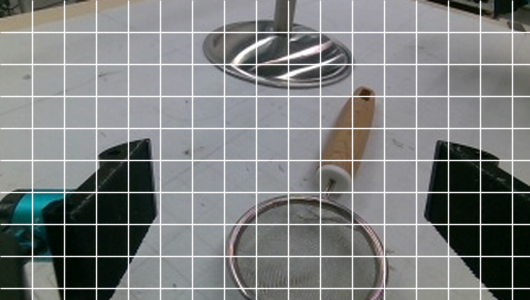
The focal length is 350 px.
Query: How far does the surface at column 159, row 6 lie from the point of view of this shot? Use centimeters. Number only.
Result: 41.3
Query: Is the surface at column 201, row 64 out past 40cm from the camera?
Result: nope
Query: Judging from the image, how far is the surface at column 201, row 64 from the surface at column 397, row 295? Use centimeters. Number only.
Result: 24.0
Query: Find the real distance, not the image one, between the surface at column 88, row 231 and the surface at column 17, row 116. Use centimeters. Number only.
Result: 21.0
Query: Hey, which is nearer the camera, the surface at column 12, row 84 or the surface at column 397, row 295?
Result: surface at column 397, row 295
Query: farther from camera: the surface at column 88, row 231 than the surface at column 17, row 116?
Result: nope
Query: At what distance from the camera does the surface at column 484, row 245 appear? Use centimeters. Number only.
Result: 8.1
